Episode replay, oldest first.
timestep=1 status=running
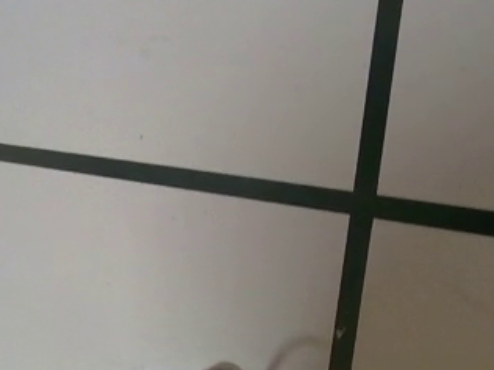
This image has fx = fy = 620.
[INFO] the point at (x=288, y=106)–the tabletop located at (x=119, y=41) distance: 3.8 centimeters
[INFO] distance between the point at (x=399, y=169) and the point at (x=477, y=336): 2.9 centimeters
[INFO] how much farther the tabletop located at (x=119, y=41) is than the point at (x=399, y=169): 2.2 centimeters
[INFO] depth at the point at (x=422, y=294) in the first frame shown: 10.0 centimeters
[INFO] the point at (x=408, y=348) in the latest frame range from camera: 10.1 centimeters
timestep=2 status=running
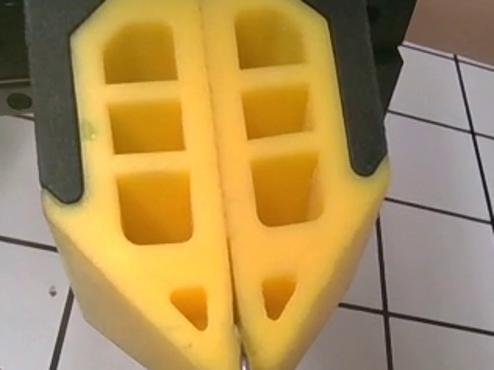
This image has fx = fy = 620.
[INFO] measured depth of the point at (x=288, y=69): 9.3 centimeters
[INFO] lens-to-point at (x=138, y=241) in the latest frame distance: 9.3 centimeters
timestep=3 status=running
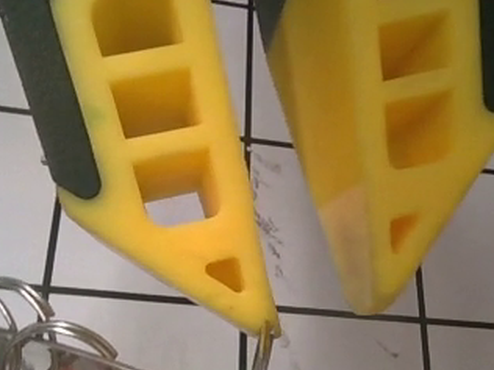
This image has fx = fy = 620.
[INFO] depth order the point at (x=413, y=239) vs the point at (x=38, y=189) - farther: The point at (x=38, y=189)
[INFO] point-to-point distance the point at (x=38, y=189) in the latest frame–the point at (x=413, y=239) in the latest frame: 26.3 centimeters
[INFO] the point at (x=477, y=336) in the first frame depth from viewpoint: 9.7 centimeters
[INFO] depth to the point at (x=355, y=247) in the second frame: 9.1 centimeters
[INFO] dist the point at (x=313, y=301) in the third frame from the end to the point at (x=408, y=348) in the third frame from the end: 1.8 centimeters
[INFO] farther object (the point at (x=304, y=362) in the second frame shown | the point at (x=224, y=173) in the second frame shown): The point at (x=304, y=362) in the second frame shown
